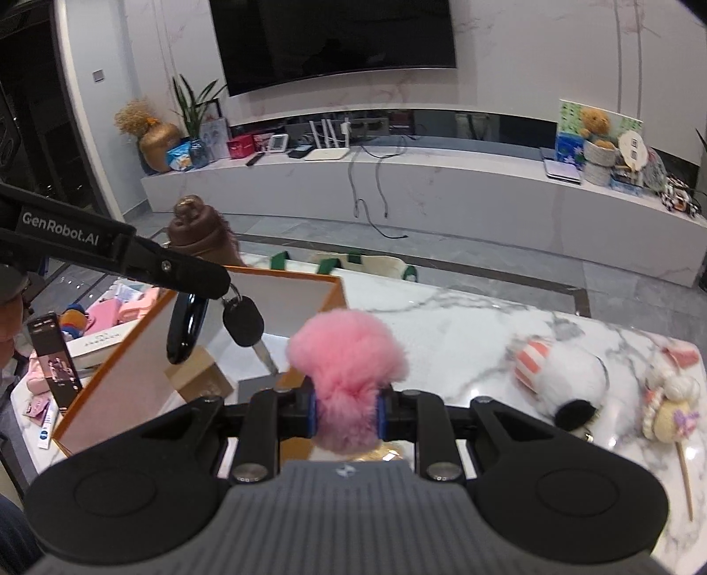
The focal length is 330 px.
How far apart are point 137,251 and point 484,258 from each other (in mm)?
1248

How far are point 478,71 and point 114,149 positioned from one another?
2514mm

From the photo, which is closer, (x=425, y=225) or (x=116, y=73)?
(x=425, y=225)

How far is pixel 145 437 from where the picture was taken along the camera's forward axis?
0.210 feet

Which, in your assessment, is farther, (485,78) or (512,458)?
(485,78)

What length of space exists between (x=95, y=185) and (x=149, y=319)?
8.592 feet

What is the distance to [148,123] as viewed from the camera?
6.074 ft

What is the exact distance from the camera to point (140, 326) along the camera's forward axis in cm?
33.0

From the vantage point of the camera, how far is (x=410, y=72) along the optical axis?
1.177 m

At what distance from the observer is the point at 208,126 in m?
1.755

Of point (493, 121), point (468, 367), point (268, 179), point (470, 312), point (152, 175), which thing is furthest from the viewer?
point (152, 175)

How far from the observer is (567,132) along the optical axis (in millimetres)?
1015

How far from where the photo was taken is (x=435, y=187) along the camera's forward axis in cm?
123.7

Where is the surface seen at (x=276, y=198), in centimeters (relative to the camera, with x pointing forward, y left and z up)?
(163.5, 36.6, 51.2)

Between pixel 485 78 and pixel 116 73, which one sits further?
pixel 116 73

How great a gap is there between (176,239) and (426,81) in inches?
49.34

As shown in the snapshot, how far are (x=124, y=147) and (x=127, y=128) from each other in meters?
0.274

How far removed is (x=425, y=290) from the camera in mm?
485

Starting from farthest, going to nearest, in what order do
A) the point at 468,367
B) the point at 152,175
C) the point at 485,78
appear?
1. the point at 152,175
2. the point at 485,78
3. the point at 468,367

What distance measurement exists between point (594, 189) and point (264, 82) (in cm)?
156.9

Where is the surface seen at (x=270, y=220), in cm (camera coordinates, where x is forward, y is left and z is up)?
(169.8, 41.1, 41.0)

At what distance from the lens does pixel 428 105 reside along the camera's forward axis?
1.254 metres

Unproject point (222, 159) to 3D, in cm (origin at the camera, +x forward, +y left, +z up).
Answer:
(182.9, 77.3, 85.4)
